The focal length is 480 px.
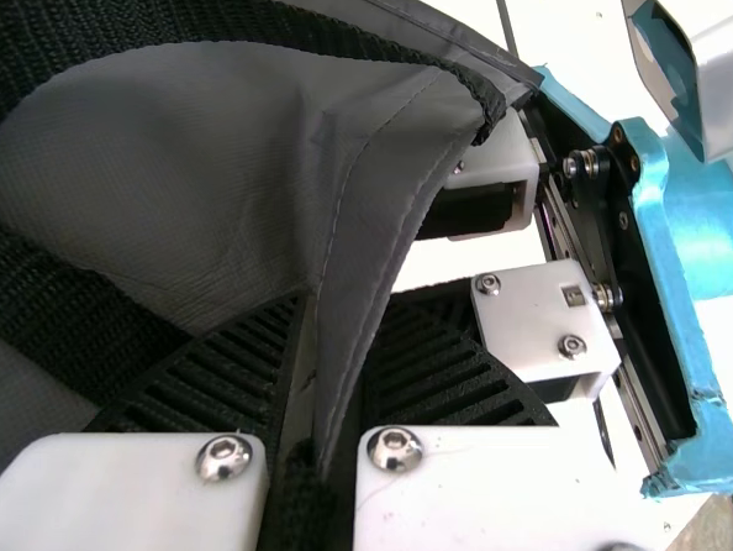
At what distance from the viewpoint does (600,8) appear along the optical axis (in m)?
0.664

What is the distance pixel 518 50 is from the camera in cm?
53.9

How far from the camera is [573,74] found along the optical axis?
592 millimetres

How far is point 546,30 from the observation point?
57.6 centimetres

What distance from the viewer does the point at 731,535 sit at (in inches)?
72.19

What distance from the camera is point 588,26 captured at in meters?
0.637

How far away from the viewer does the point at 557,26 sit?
59.2 cm

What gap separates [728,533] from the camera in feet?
5.983

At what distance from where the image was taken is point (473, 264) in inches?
17.54
